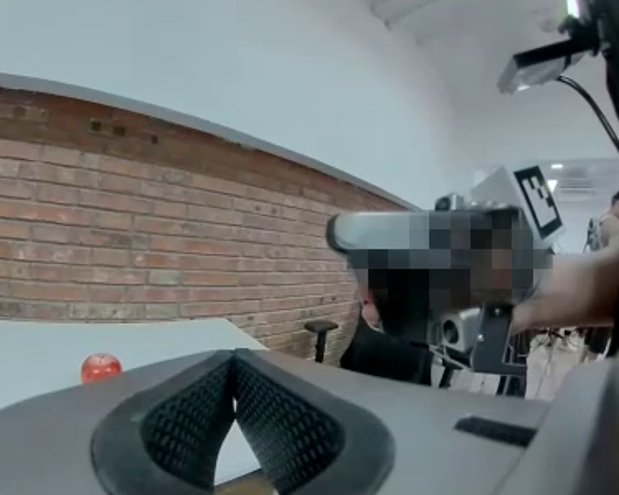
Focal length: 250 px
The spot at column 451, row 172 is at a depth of 271cm.
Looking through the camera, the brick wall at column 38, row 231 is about 44cm away.
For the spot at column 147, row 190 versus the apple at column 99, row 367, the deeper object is the spot at column 147, row 190.
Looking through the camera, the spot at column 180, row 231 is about 78cm away.
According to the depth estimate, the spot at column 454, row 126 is 292cm from the camera.
